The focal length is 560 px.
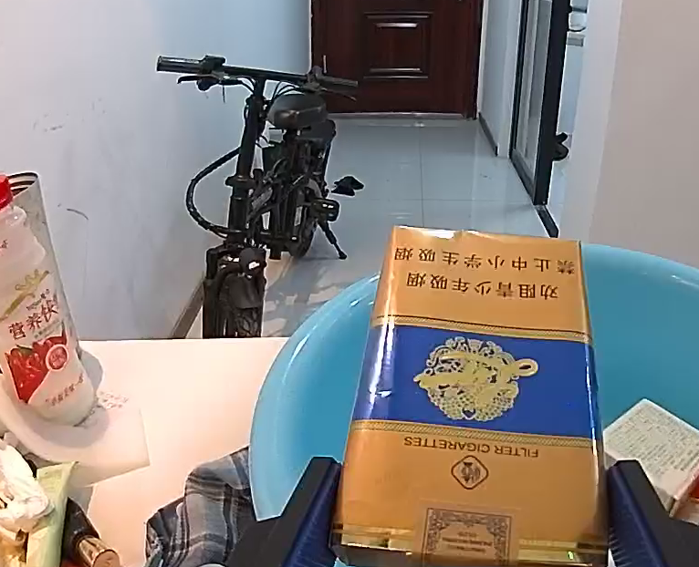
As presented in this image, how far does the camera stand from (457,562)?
9.3 centimetres

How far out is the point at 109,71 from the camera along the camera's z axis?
1.232 metres

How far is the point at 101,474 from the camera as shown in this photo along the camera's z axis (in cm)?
35.0

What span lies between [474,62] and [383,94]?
0.678 meters

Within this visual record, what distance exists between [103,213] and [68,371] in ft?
3.304

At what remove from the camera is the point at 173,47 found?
158.0 centimetres

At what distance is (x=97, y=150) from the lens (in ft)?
4.023

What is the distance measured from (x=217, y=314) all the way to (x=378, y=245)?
3.329ft

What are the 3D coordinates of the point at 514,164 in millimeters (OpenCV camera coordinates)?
(912, -687, 3035)

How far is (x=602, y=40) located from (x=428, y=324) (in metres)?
1.508

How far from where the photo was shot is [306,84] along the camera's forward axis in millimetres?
1262

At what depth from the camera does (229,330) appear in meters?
1.399

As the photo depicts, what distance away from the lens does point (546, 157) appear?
2.449 meters

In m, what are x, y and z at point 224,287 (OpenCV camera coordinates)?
(-0.304, 0.007, 1.341)

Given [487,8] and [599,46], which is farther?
[487,8]

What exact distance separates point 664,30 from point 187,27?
1423 millimetres

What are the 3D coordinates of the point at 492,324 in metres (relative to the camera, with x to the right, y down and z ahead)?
(0.032, 0.009, 0.125)

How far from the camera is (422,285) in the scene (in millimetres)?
134

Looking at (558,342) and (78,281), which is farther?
(78,281)

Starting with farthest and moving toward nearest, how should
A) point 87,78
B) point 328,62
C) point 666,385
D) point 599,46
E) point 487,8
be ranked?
1. point 328,62
2. point 487,8
3. point 599,46
4. point 87,78
5. point 666,385

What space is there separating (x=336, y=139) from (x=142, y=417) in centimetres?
328.8

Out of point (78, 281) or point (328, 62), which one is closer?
point (78, 281)

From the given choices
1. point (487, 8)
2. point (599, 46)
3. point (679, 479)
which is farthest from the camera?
point (487, 8)
